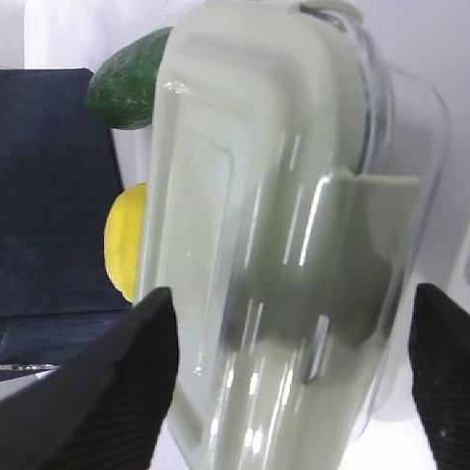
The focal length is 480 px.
To center on the lemon at (123, 222), the arm must translate left.
The lateral and vertical move bringing the gripper in line with the cucumber at (121, 88) is 3 inches to the left and 1 inch up.
The axial distance from the jaws to the lemon at (123, 222) is 6 inches.
From the look of it, the cucumber at (121, 88) is 10 inches from the camera.
